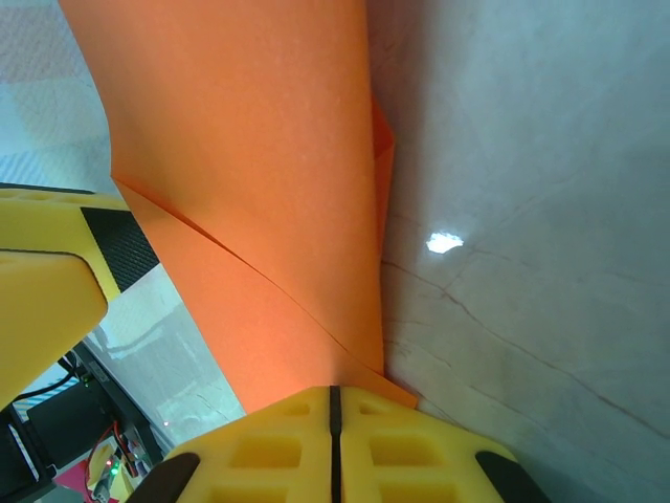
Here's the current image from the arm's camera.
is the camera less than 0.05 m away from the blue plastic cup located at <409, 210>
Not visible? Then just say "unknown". unknown
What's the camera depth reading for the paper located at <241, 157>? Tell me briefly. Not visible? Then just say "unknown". That's 0.074 m.
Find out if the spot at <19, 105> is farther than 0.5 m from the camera no
